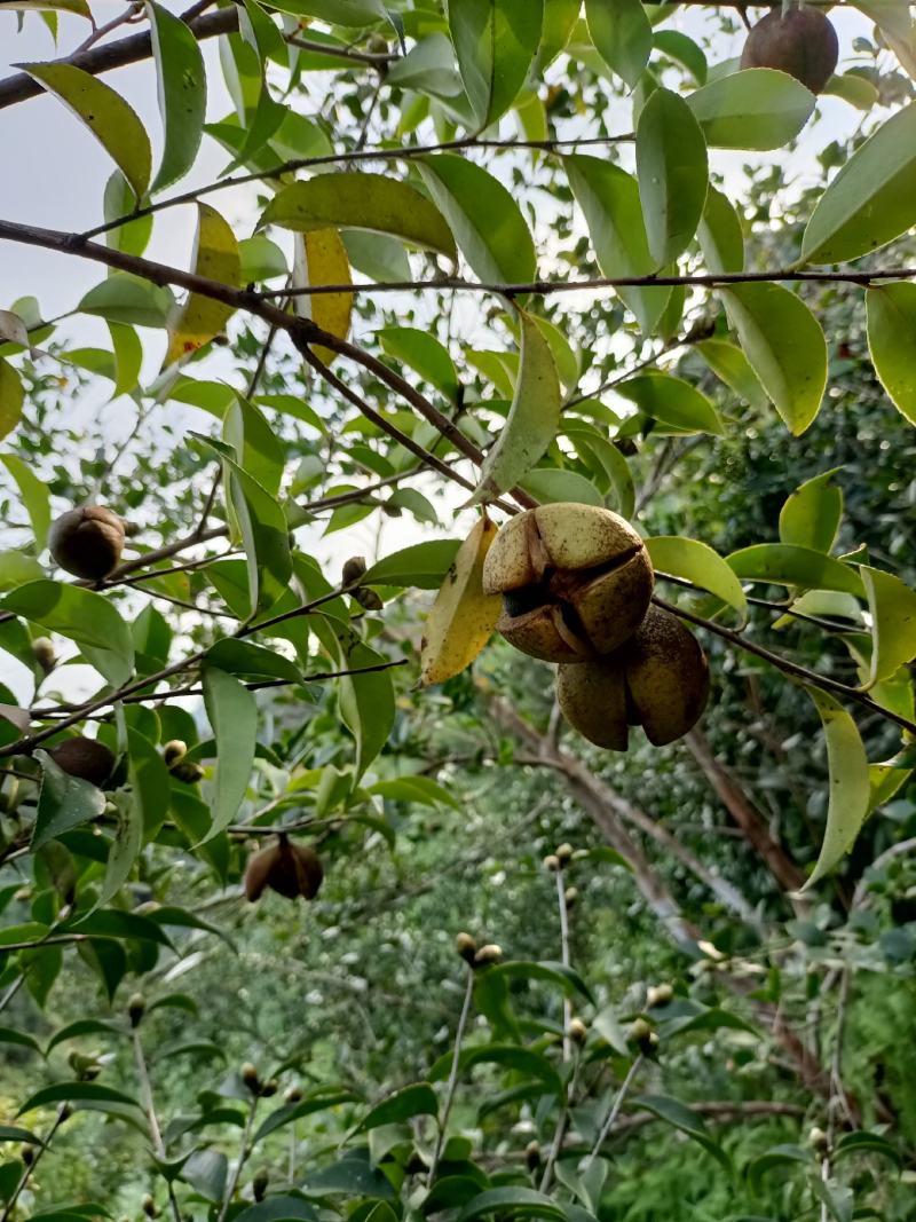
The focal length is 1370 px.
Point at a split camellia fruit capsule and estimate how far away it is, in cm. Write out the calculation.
Location: (568, 582)
Endpoints: (483, 567), (652, 594)
Apparent span = √((652 - 483)² + (594 - 567)²) = 171 px
True span ≈ 3.9 cm
Distance = focal length · true span / apparent span = 1370 · 3.9 / 171 = 31.2 cm
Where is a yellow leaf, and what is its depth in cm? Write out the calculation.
Location: (460, 612)
Endpoints: (439, 682), (488, 517)
Apparent span = √((488 - 439)² + (682 - 517)²) = 172 px
True span ≈ 4.2 cm
Distance = focal length · true span / apparent span = 1370 · 4.2 / 172 = 33.5 cm
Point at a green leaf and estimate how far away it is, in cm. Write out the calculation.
Location: (841, 785)
Endpoints: (828, 873), (841, 704)
Apparent span = √((841 - 828)² + (873 - 704)²) = 169 px
True span ≈ 4.4 cm
Distance = focal length · true span / apparent span = 1370 · 4.4 / 169 = 35.7 cm
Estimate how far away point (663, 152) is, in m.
0.308
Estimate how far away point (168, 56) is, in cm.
31.7
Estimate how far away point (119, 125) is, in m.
0.330
